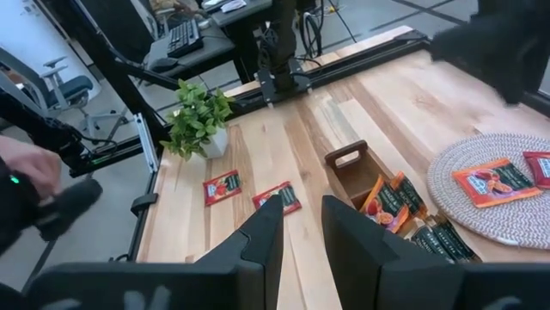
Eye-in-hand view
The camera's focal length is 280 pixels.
Sweeping left in the camera image, does the gripper travel toward or away from the orange tea sachet at (495, 184)?
away from

Which side of the frame, right or left, holds the orange tea sachet at (495, 184)?
right

